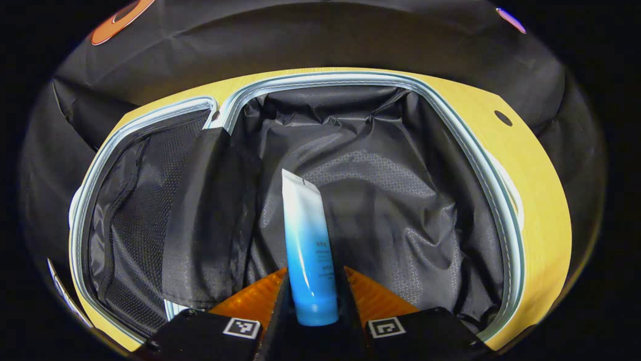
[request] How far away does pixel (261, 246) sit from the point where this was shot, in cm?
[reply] 14.9
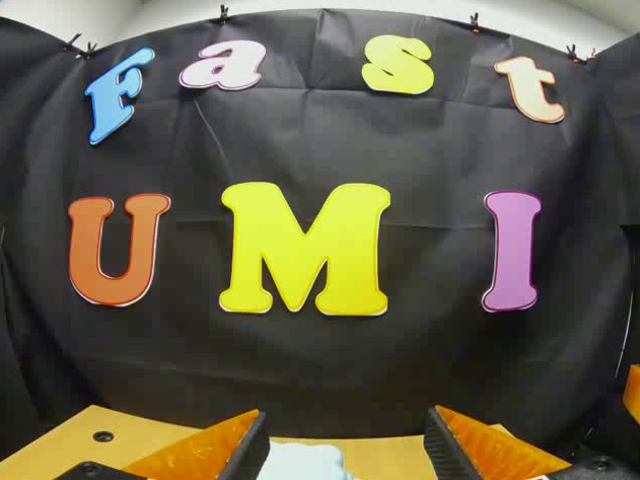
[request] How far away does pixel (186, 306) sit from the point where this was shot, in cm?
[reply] 61.3
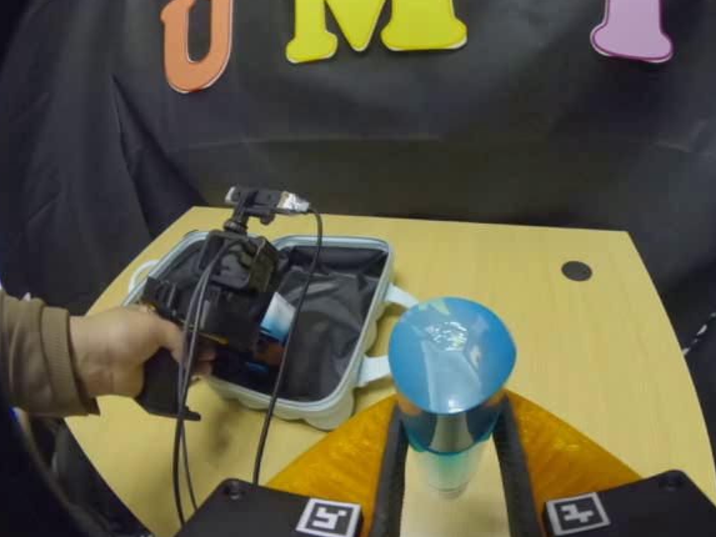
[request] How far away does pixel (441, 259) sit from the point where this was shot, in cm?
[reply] 75.0
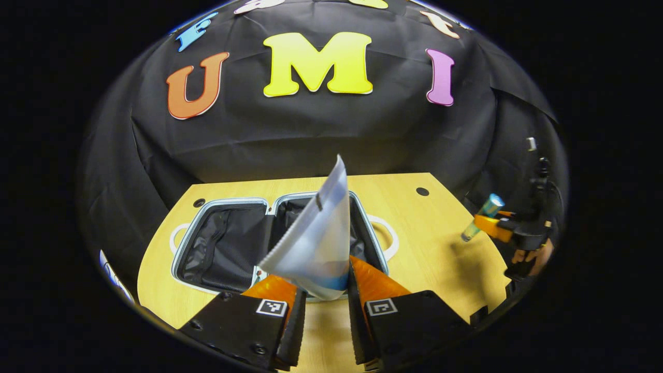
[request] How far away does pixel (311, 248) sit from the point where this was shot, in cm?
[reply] 6.8
